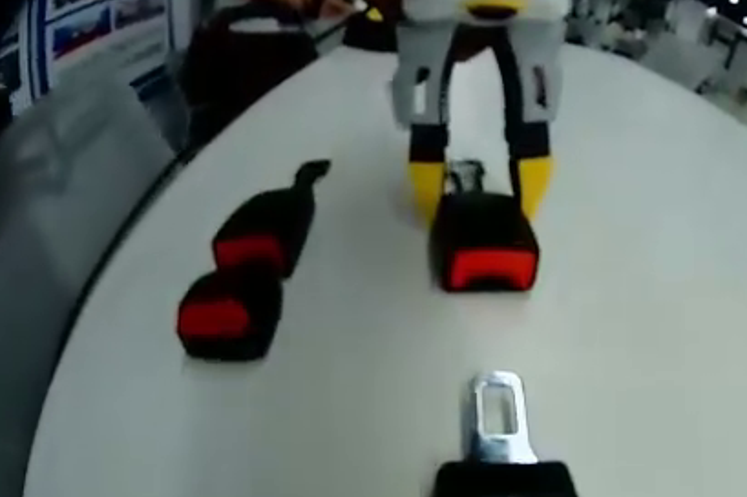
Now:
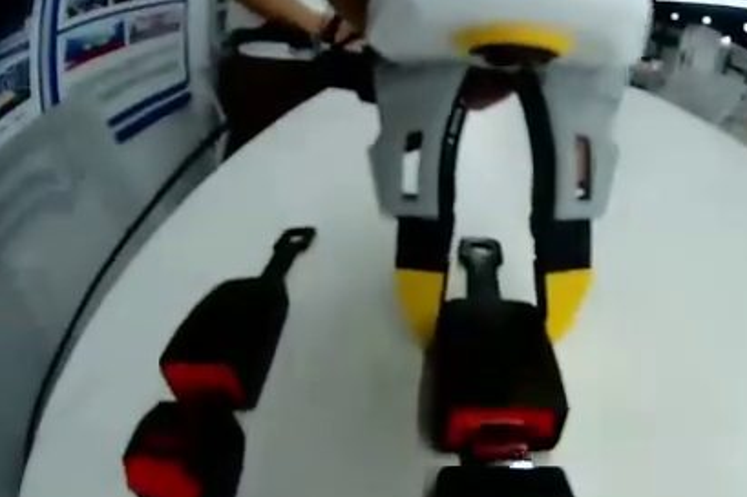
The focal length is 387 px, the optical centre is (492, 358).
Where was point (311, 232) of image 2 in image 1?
[327, 163]
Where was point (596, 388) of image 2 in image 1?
[566, 260]
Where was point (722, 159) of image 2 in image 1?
[695, 117]
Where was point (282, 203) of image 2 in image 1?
[296, 146]
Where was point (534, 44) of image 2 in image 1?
[505, 5]
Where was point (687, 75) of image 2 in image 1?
[671, 45]
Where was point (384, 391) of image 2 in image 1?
[397, 260]
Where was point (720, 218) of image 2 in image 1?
[684, 159]
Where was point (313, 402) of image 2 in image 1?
[339, 270]
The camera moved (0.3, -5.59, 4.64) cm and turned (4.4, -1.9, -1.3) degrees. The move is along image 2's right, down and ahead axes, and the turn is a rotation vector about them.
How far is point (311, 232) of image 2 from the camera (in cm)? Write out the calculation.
In image 1: (327, 163)
Lens distortion: too large to triangulate
Estimated depth ≈ 24.4 cm
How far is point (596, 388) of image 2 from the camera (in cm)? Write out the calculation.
In image 1: (566, 260)
Lens distortion: small
Corrected for the turn = (566, 260) rotated by (-4.4, 1.9, 1.3) degrees = (580, 292)
Shift in y = 292 - 388 = -96 px
Pixels from centre = 292 - 358 = -66 px
Depth = (focal length * move down - pixels from centre * move ahead) / shift = (387 * (-5.59) - (-66) * 4.64) / (-96) = (-2163.33 - (-306.24)) / (-96) = -1857.09 / (-96) = 19.3 cm
